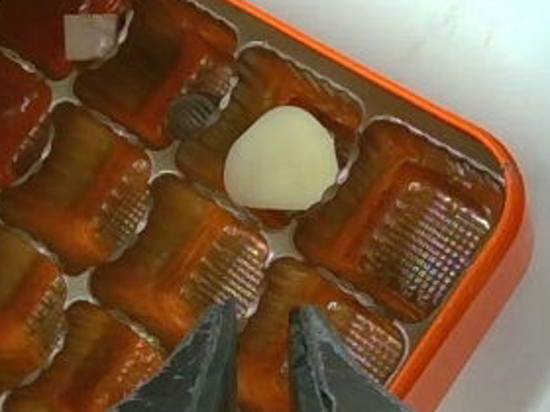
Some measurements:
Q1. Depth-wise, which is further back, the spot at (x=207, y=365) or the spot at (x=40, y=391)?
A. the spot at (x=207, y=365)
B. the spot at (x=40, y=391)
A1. B

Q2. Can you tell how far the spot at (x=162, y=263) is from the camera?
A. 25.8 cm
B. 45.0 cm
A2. A

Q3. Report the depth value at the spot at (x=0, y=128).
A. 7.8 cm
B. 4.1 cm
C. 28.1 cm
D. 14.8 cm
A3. C

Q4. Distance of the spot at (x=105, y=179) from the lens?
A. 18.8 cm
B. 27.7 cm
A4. B

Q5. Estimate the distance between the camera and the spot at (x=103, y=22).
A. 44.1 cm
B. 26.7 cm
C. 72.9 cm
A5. B

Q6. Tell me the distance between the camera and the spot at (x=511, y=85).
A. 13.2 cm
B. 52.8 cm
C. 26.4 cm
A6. C

